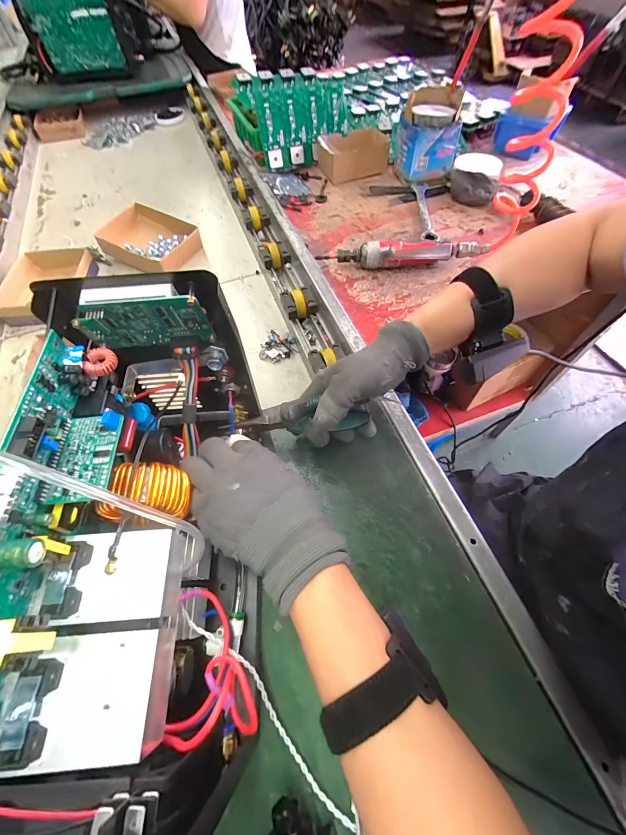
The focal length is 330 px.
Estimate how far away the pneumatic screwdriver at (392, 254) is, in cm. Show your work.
Edge pixels: (315, 256), (486, 253)
Real size parallel to the image plane: about 28.3 cm
Size in the image = sqrt((486 - 315)^2 + (256 - 253)^2) = 171 px
Distance = focal length * real size / size in the image = 330 * 28.3 / 171 = 54.6 cm
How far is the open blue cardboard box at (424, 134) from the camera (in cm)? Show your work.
Edge pixels: (433, 85), (423, 183)
Real size parallel to the image plane: about 19.5 cm
Size in the image = sqrt((433 - 423)^2 + (183 - 85)^2) = 99 px
Distance = focal length * real size / size in the image = 330 * 19.5 / 99 = 65.0 cm
